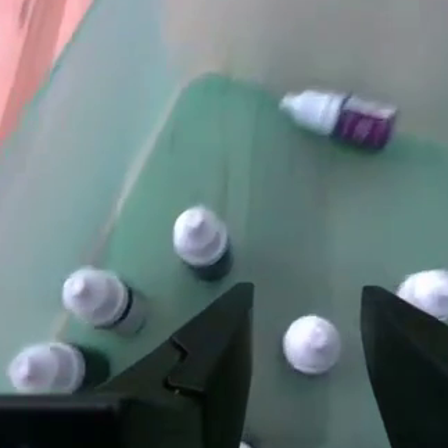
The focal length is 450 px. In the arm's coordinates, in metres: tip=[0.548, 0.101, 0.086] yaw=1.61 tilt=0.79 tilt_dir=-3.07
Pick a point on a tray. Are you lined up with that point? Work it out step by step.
Tray: at (243, 157)
Going straight down, the gripper lands at: (312, 333)
Offset right in the picture ≈ -0.027 m
Offset up in the picture ≈ 0.083 m
Picture right, in the arm's axes = (cos(yaw), sin(yaw)) = (cos(1.61), sin(1.61)) = (-0.039, 0.999)
Picture up, in the arm's axes = (-sin(yaw), cos(yaw)) = (-0.999, -0.039)
Move = offset right × picture right + offset up × picture up = -0.027 × (-0.039, 0.999) + 0.083 × (-0.999, -0.039) = (-0.082, -0.030) m
Goal = tip + move = (0.548, 0.101) + (-0.082, -0.030) = (0.466, 0.071) m
Length of the move = √((-0.082)² + (-0.030)²) = 0.087 m
Lined up (within 0.02 m)? 0.087 ≥ 0.02, so no
